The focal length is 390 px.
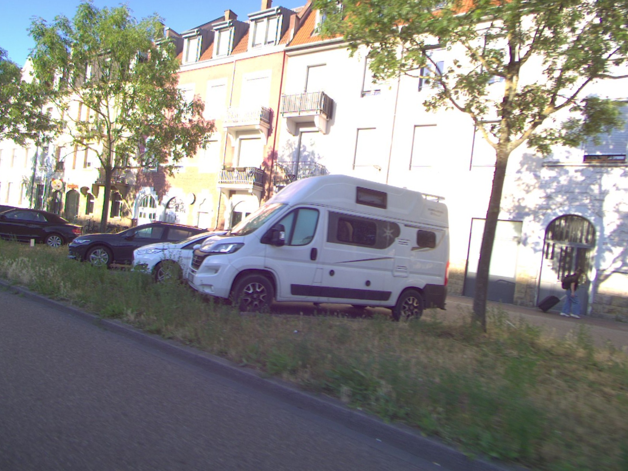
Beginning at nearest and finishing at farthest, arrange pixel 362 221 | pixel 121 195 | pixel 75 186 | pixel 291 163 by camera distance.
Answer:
pixel 362 221 → pixel 291 163 → pixel 121 195 → pixel 75 186

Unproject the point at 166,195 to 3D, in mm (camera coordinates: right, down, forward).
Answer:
(-9604, -2520, 24890)

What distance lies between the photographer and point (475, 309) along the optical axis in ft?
24.0

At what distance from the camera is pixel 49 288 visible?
22.1 feet

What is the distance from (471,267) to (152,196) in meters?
20.1

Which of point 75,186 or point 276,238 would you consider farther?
point 75,186

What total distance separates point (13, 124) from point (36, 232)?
8.79 meters

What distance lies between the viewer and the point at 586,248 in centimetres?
1386

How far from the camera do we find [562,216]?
14.1 m

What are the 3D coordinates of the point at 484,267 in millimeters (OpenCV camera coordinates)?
(3141, 564, 7281)

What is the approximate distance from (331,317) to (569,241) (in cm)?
1146

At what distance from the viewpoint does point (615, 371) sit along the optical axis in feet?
18.2

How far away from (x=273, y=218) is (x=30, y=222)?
1236cm

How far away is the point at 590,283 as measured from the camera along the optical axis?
13.7 metres

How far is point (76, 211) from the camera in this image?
32.2m

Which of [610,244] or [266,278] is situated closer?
[266,278]

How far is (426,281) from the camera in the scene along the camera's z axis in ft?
27.2

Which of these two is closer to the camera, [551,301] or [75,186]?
[551,301]

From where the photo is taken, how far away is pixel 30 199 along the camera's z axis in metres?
33.9

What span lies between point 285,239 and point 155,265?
366 cm

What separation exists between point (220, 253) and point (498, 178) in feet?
17.0

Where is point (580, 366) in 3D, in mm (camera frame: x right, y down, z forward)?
(4112, 1942, 6104)

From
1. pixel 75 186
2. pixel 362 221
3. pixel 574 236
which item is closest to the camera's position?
pixel 362 221
